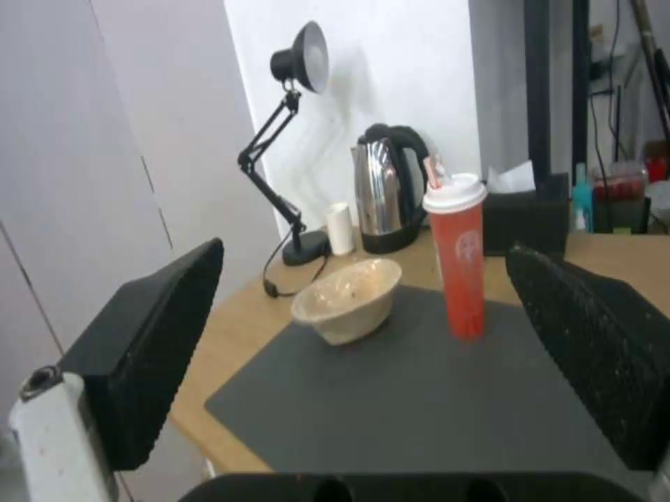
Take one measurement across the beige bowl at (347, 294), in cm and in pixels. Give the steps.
Actual size ≈ 12.9 cm
Opposite edges: (336, 272), (367, 333)
Size in the image = √((367 − 336)² + (333 − 272)²) = 68 px
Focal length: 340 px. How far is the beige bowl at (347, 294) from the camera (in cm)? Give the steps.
Depth = focal length × actual size ÷ size in the image = 340 × 12.9 ÷ 68 = 64.5 cm
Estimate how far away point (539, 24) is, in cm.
73.3
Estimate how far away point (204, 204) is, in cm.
126.5
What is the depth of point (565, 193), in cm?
64.5
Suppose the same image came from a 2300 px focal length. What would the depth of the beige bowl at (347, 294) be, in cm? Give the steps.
Depth = focal length × actual size ÷ size in the image = 2300 × 12.9 ÷ 68 = 436.3 cm
